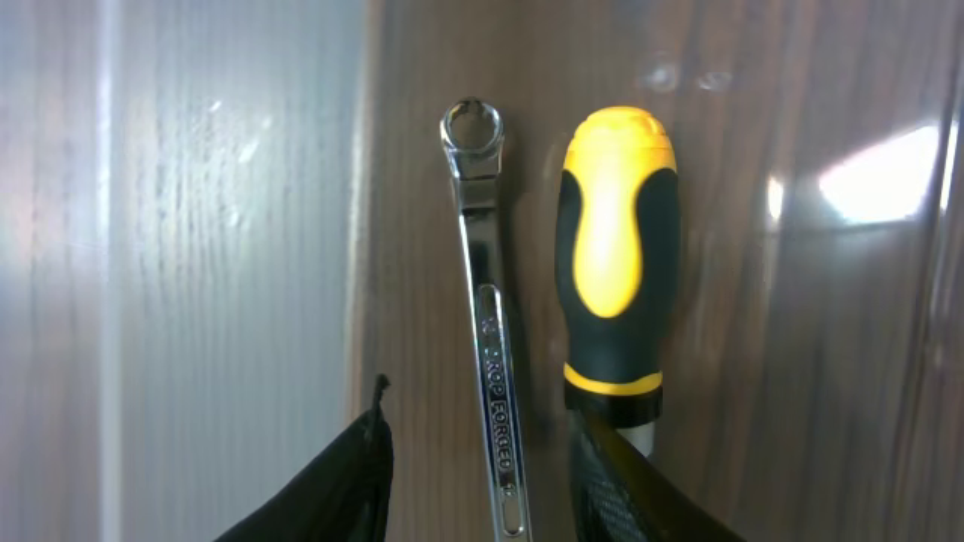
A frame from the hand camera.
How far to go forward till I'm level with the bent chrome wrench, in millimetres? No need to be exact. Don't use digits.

Fifty-four millimetres

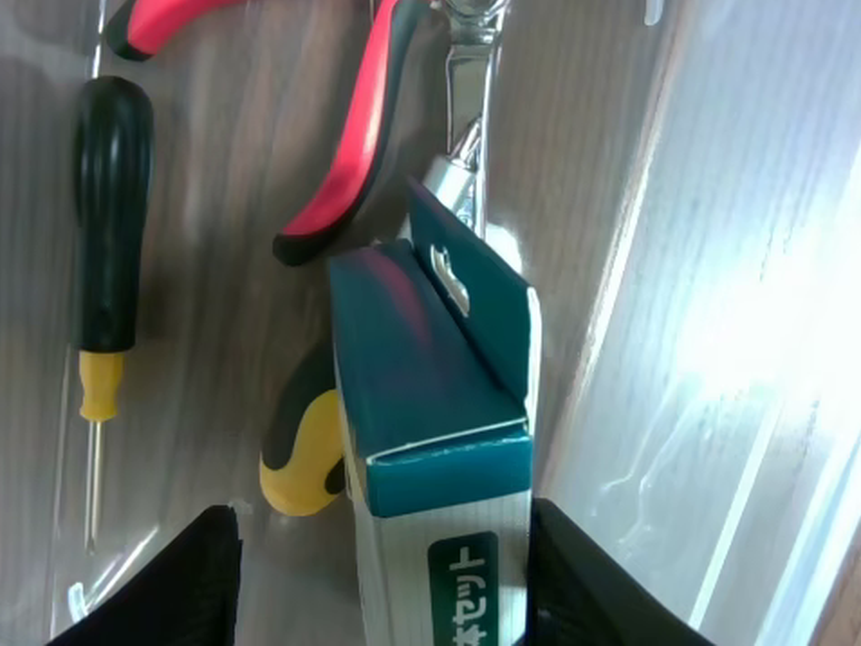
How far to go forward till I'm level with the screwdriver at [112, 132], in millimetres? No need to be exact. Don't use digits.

Ninety-three millimetres

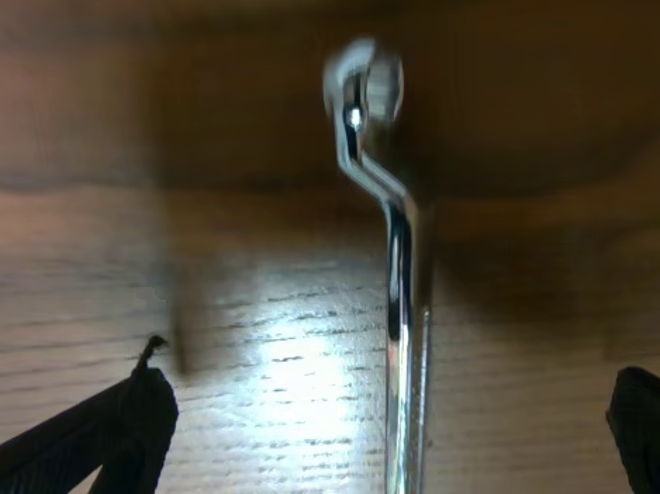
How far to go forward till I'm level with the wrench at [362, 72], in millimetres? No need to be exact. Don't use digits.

Nineteen millimetres

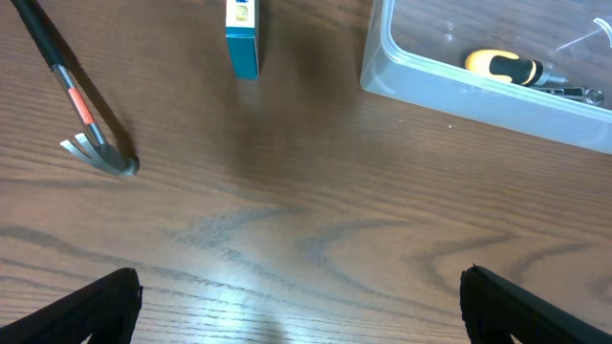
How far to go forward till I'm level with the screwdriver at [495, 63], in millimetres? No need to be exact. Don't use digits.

Two hundred thirty-six millimetres

